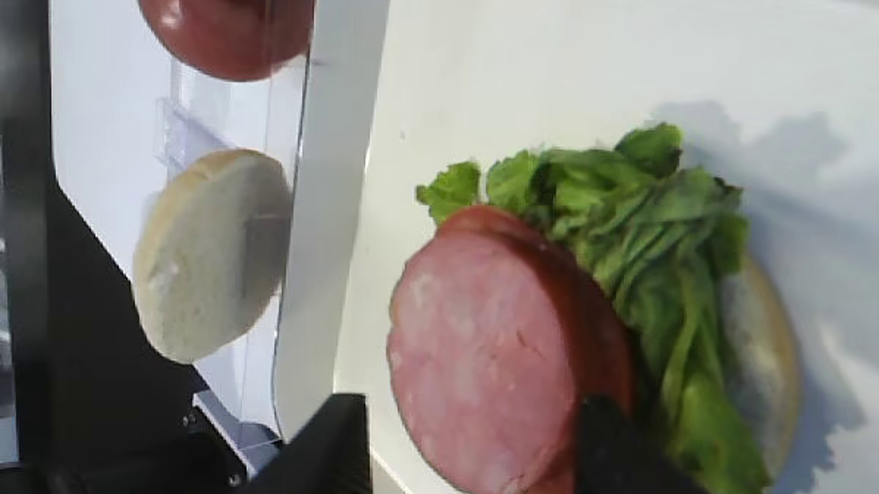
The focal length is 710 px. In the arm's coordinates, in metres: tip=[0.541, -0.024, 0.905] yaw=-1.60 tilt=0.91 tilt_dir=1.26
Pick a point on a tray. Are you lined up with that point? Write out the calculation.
Tray: pixel (784, 41)
Where the gripper would land, going straight down: (651, 391)
Gap right in the image: about 0.007 m
Gap up in the image: about 0.073 m
Image right, in the arm's axes = (cos(yaw), sin(yaw)) = (cos(-1.60), sin(-1.60)) = (-0.029, -1.000)
Image up, in the arm's axes = (-sin(yaw), cos(yaw)) = (1.000, -0.029)
Move = gap right * image right + gap up * image up = 0.007 * (-0.029, -1.000) + 0.073 * (1.000, -0.029) = (0.073, -0.009) m
Target = tip + move = (0.541, -0.024) + (0.073, -0.009) = (0.614, -0.033) m
Distance to move = sqrt(0.073^2 + (-0.009)^2) = 0.074 m
Lined up (within 0.02 m)? 0.074 >= 0.02, so no
